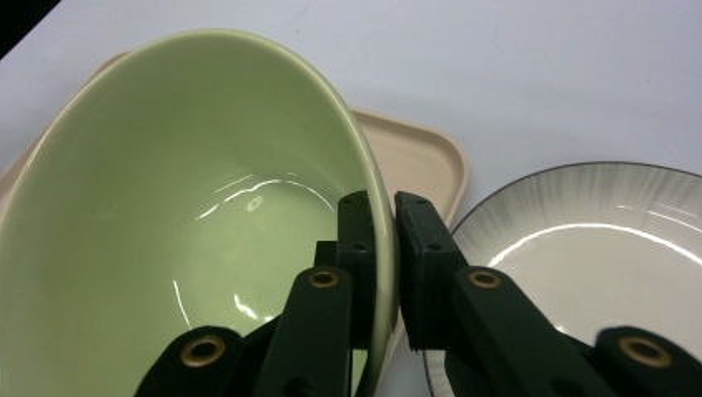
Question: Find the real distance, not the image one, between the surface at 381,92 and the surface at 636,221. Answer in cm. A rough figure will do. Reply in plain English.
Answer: ~18 centimeters

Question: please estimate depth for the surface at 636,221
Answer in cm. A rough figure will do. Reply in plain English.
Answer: I'd estimate 19 centimeters.

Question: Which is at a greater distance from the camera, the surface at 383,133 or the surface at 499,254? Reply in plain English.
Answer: Probably the surface at 383,133.

